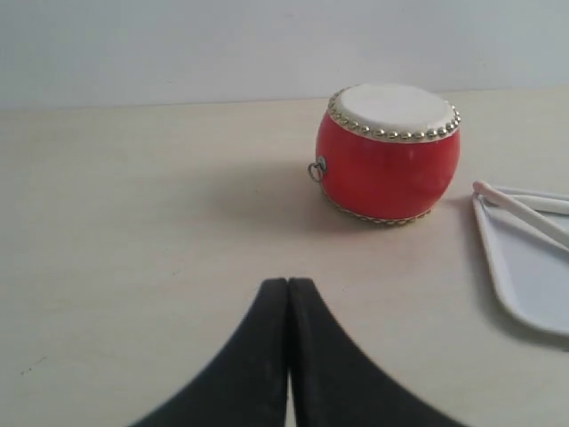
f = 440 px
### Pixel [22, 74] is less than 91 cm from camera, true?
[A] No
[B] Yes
B

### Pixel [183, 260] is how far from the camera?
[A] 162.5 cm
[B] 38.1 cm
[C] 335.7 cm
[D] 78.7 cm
B

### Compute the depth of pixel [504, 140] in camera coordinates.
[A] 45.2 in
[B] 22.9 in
B

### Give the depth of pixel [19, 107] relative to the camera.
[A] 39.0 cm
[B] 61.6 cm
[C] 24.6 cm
B

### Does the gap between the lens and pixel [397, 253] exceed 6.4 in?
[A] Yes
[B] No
A

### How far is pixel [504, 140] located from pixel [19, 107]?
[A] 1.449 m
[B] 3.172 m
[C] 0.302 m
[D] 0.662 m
D

